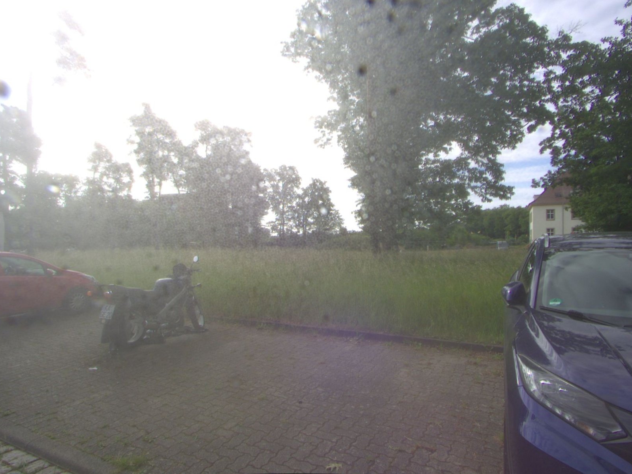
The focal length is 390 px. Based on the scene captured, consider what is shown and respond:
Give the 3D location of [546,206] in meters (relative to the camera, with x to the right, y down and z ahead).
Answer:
(47.26, -6.02, 82.93)

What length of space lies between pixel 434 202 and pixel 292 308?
2348cm

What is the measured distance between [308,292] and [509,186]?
22.6 m

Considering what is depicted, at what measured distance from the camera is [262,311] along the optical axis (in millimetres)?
7481

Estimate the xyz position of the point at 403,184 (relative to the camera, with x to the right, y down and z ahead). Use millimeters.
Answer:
(4827, -2772, 21795)

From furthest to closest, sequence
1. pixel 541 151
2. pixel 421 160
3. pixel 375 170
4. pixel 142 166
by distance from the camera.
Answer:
pixel 142 166 → pixel 541 151 → pixel 421 160 → pixel 375 170

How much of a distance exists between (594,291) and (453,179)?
83.6 ft

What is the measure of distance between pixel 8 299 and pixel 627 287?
976 centimetres

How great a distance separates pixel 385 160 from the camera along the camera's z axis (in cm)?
2112

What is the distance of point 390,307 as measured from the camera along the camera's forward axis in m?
6.94

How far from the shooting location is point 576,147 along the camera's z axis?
140 ft

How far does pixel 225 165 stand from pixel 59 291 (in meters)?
48.2

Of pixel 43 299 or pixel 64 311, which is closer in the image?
pixel 43 299

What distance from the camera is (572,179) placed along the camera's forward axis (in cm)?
4330

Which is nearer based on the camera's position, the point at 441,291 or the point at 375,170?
the point at 441,291

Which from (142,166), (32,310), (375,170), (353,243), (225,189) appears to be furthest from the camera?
(353,243)

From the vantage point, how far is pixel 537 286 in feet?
9.46

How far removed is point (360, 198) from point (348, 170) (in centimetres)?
283

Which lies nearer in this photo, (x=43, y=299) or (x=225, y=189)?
(x=43, y=299)

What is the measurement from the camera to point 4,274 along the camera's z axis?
725 cm

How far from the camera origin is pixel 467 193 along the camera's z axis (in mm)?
28222

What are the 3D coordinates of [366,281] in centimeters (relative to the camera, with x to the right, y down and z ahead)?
(98, 84, 764)

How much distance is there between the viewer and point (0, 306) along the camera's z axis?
7133 millimetres
